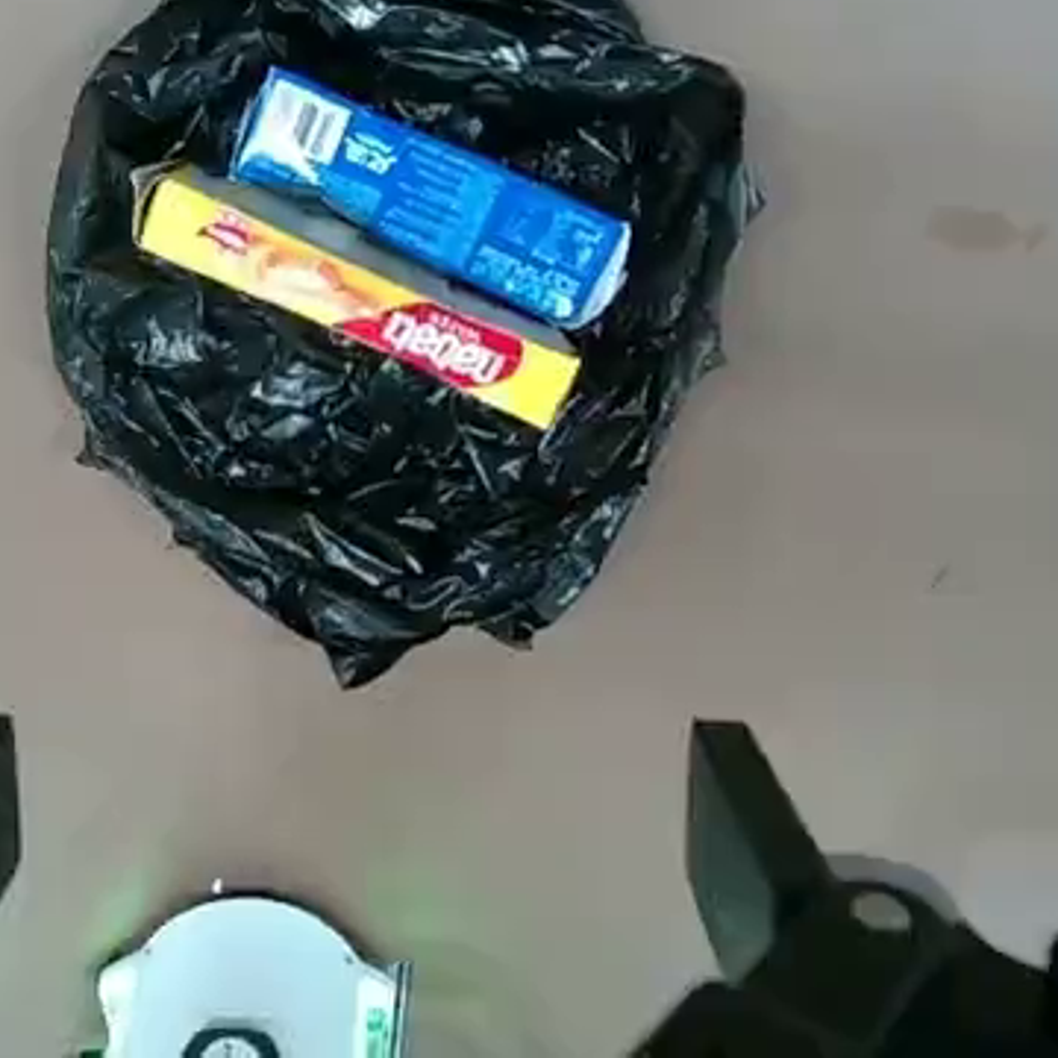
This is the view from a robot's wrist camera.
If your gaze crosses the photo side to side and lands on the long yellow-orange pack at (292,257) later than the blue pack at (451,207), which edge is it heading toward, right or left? left
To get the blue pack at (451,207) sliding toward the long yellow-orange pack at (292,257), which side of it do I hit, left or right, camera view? right
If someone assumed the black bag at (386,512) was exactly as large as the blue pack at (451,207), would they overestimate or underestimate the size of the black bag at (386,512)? underestimate
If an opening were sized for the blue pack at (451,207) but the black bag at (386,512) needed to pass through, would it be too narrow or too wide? too narrow
